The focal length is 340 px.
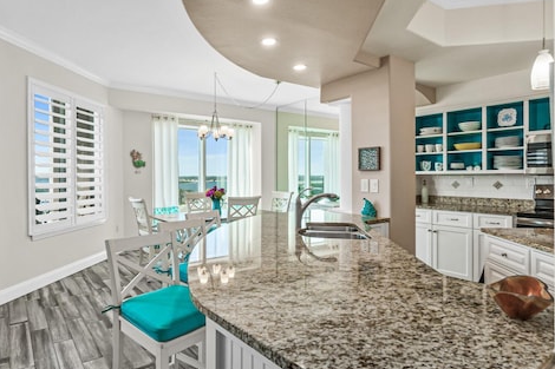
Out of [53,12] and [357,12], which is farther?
[53,12]

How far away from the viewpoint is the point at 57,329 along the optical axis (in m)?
2.58

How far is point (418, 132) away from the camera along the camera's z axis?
508 centimetres

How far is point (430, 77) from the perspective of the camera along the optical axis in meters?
4.01

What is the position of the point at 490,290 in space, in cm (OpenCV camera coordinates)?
(61, 31, 106)

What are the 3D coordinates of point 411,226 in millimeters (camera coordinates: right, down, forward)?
(1261, 409, 3418)

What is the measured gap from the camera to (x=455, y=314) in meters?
0.98

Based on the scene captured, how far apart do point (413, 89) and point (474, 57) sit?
56cm

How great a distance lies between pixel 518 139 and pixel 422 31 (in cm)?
218

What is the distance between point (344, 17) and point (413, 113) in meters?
1.62

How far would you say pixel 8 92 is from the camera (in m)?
3.10

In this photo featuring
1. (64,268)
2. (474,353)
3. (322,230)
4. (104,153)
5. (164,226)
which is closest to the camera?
(474,353)

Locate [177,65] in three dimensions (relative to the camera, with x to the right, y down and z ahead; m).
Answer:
(-1.26, -1.49, 4.16)

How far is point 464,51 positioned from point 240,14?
7.10 feet

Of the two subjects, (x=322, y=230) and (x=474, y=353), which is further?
(x=322, y=230)

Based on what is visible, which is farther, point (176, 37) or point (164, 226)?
point (176, 37)

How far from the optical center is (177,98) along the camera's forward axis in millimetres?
5521

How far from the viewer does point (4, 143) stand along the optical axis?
10.0 feet

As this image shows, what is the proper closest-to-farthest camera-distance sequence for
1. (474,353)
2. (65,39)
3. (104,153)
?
(474,353), (65,39), (104,153)

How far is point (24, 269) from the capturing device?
3278 mm

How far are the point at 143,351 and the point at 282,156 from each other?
5137 millimetres

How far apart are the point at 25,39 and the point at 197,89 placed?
2.47 m

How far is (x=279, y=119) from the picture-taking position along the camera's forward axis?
7.00 meters
